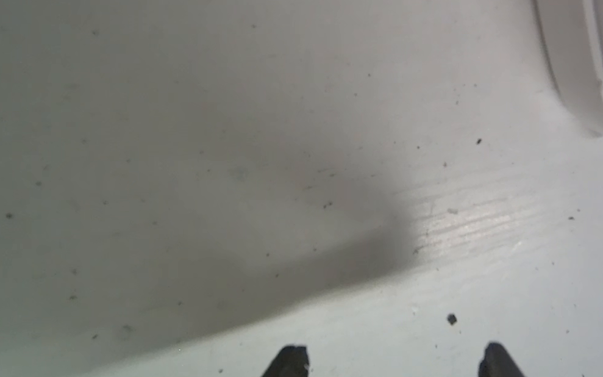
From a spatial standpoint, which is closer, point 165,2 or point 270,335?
point 165,2

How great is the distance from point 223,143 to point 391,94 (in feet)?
0.14

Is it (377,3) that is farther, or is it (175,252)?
(175,252)

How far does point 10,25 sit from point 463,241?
0.371 feet

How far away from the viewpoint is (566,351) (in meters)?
0.13

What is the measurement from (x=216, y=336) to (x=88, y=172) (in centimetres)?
4.9

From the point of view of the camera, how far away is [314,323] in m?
0.12

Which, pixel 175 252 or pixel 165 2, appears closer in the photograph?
pixel 165 2

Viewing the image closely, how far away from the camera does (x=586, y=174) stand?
0.11m

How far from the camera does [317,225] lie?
11.0cm

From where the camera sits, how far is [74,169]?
0.10 meters

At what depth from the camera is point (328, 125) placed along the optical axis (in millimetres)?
100

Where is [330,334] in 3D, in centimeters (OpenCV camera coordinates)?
(1.0, 3.8, 12.3)

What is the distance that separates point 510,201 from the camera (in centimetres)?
10.9

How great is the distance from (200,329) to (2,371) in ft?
0.14

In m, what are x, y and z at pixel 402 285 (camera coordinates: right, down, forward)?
(0.030, 0.026, 0.118)

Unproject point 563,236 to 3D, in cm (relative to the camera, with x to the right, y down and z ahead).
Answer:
(8.0, 1.5, 11.4)

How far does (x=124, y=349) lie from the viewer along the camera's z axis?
0.393 feet

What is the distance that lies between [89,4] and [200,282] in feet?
0.21

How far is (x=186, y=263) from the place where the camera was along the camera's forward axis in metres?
0.11

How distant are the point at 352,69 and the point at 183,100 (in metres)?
0.04
